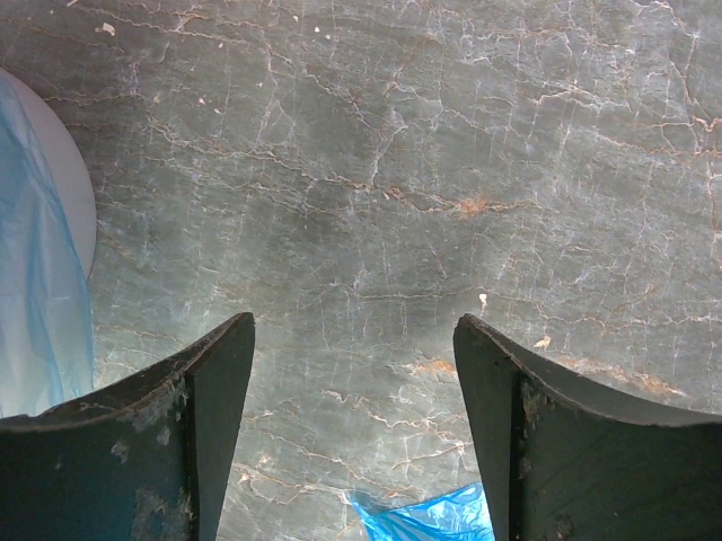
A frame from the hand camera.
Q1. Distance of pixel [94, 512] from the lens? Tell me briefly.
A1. Looking through the camera, pixel [94, 512] is about 63 mm away.

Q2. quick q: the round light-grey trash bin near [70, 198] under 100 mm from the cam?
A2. no

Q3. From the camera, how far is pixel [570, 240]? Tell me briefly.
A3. The camera is separated from pixel [570, 240] by 268 mm.

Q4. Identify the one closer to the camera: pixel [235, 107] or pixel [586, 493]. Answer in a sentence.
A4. In the depth comparison of pixel [235, 107] and pixel [586, 493], the closer one is pixel [586, 493].

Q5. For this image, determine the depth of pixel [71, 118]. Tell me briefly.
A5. The camera depth at pixel [71, 118] is 252 mm.

